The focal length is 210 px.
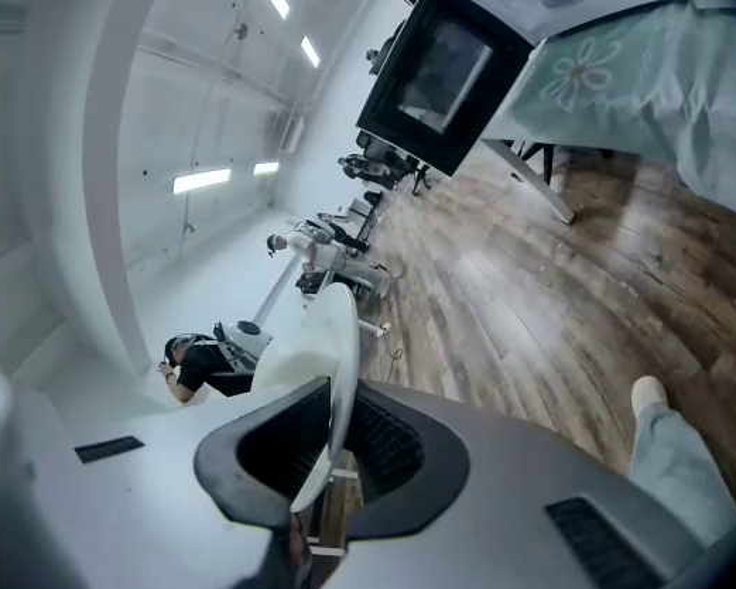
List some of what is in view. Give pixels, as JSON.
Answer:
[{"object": "plate", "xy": [317, 348]}]

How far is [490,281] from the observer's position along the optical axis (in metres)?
1.21

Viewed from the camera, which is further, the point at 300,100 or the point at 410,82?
the point at 300,100

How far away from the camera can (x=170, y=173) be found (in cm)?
182.0

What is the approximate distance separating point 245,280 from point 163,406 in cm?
214.9

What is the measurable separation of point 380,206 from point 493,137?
4594mm

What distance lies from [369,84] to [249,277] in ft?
15.80

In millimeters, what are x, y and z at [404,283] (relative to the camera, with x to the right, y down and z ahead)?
(406, -121, 2346)

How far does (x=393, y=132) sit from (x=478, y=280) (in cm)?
117.6

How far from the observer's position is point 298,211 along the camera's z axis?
5.12m

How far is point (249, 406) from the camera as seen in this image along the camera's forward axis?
0.07m

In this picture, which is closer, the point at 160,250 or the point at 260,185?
the point at 160,250

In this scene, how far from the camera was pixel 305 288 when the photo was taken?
3.45 metres

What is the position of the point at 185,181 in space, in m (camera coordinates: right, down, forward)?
(-2.153, -1.322, 1.775)

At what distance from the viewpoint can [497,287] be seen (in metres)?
1.15

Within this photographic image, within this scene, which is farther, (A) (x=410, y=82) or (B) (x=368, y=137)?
(B) (x=368, y=137)

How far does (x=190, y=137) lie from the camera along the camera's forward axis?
1843mm

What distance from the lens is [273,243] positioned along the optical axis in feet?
7.67
